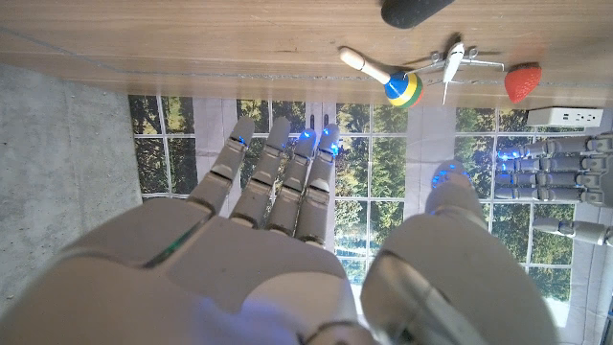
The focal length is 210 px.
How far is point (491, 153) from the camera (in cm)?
67.5
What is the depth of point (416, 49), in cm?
28.9
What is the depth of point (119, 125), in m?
0.697
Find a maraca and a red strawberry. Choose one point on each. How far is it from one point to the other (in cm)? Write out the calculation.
Maraca: pixel (403, 84), depth: about 34.8 cm
Red strawberry: pixel (522, 80), depth: about 31.9 cm
Gap in the image plane: about 16.3 cm
Depth gap = 34.8 - 31.9 = 2.9 cm
Total distance = sqrt(gap in the image plane^2 + depth gap^2) = sqrt(16.3^2 + 2.9^2) = 16.6 cm
